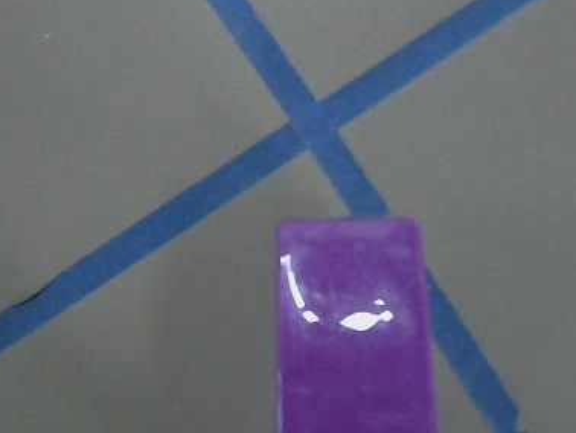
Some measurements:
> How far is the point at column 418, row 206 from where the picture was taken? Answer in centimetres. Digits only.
20.1
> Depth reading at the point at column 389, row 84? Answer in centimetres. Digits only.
20.4
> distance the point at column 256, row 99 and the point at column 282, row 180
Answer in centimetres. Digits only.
2.5
